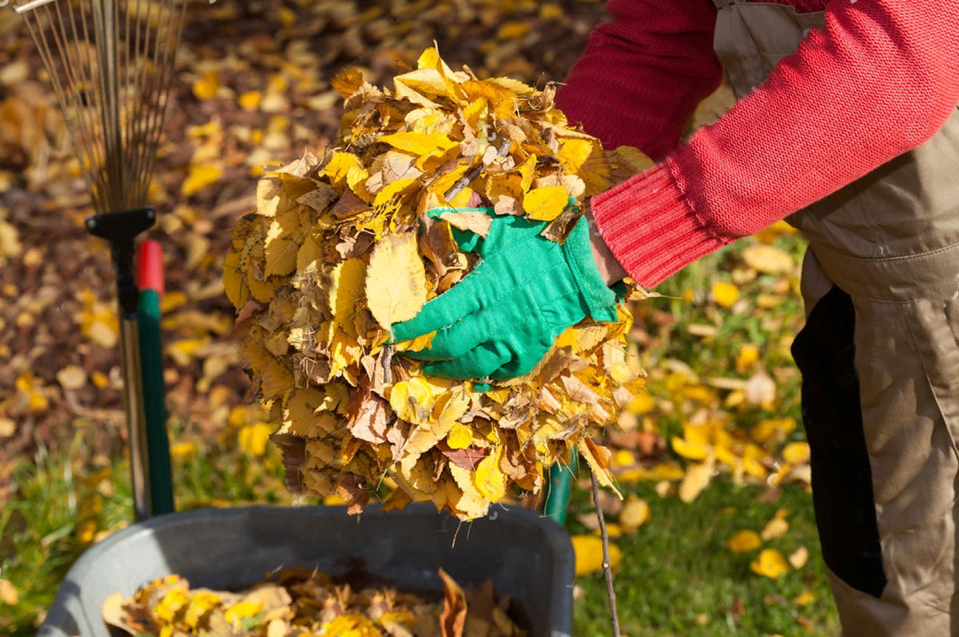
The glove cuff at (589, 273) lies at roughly 5 ft from the camera.
